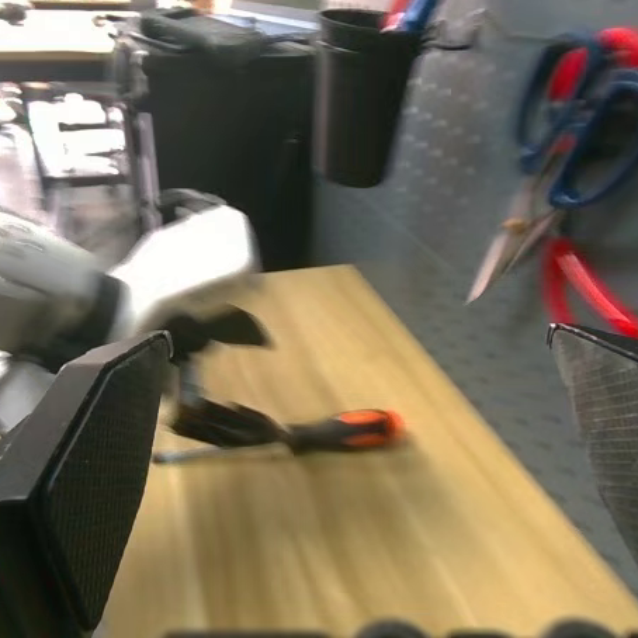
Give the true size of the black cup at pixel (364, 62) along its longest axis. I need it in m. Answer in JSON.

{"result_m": 0.131}

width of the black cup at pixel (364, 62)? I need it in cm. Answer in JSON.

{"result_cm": 6.3}

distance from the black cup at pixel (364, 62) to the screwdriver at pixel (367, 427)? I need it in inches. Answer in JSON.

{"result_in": 10.0}

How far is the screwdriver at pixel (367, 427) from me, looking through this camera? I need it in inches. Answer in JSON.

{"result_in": 15.6}

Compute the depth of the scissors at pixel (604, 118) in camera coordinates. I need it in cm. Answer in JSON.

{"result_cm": 27.8}

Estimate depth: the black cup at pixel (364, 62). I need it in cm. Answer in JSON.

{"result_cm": 37.5}

